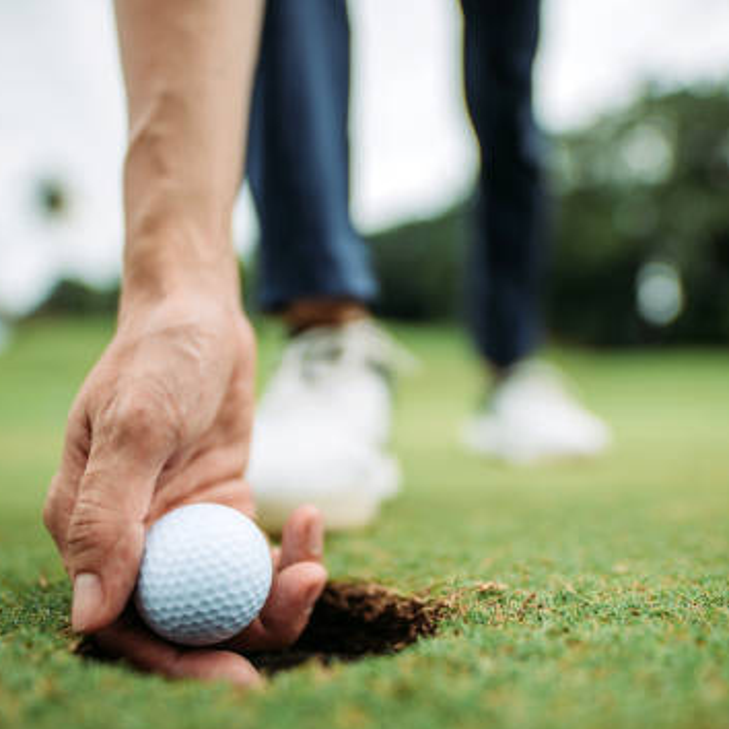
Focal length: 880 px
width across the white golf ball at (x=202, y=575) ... 41 millimetres
